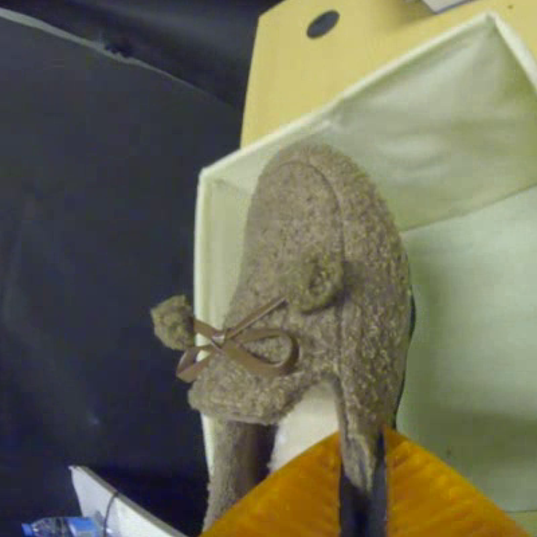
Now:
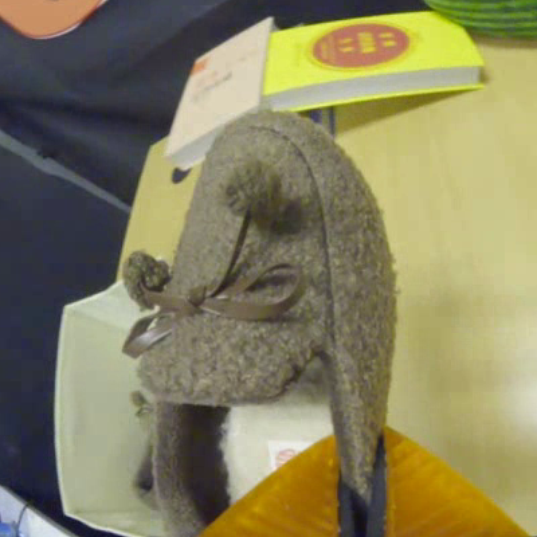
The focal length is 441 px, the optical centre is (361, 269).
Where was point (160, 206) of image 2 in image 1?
[290, 72]
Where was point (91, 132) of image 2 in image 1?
[179, 13]
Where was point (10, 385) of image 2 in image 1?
[86, 338]
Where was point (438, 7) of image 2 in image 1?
out of view
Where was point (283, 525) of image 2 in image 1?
on the gripper
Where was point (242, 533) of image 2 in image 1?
on the gripper
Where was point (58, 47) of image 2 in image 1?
out of view
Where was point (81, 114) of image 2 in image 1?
out of view
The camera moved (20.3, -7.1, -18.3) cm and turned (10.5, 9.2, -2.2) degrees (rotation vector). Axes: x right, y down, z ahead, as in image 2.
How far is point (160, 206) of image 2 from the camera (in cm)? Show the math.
Match in image 1: (290, 72)
Lens distortion: too large to triangulate
Depth ≈ 72.6 cm
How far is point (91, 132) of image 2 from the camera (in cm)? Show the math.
Match in image 1: (179, 13)
Lens distortion: too large to triangulate
Depth ≈ 82.8 cm
